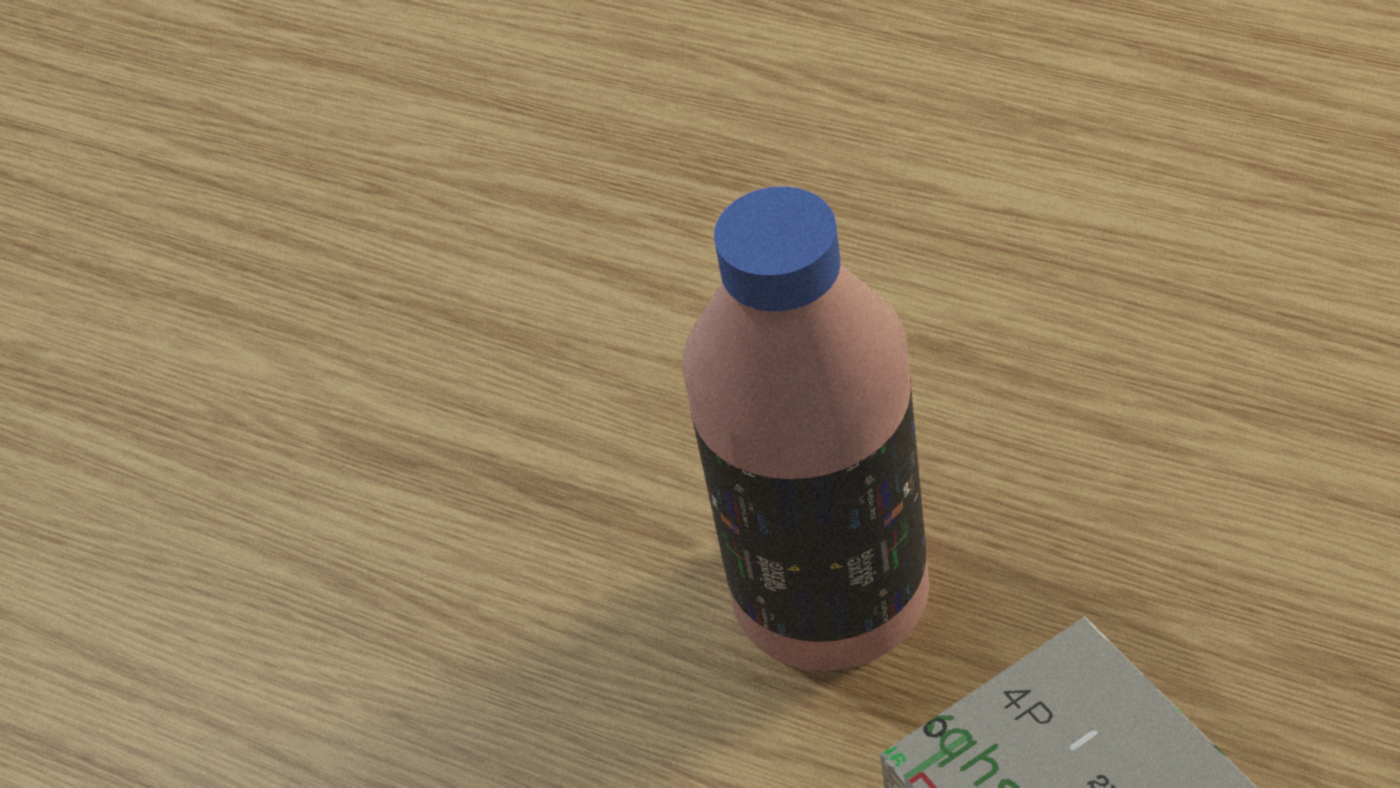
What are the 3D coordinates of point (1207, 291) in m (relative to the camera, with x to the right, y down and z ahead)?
(0.163, -0.033, 0.699)

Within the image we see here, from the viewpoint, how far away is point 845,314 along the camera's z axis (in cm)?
54.2

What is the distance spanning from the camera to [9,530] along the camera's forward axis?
702mm

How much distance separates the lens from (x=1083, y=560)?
2.097 feet

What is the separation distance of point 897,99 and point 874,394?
252 mm

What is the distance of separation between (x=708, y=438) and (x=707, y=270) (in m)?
0.178

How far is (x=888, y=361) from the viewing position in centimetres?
55.3

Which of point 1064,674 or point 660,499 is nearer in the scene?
point 1064,674

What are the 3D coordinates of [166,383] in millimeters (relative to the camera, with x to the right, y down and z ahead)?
(-180, -4, 735)

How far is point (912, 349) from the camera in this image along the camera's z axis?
27.57 inches

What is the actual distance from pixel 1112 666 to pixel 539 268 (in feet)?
0.962

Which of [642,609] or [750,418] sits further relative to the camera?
[642,609]

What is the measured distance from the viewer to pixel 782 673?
62.8cm

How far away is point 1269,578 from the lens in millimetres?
627

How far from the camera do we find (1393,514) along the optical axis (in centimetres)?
63.5

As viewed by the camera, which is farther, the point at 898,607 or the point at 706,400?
the point at 898,607

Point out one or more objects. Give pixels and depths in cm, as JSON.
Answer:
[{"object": "bottle", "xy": [807, 439], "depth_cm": 54.6}]

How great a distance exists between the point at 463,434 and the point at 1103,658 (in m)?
0.255
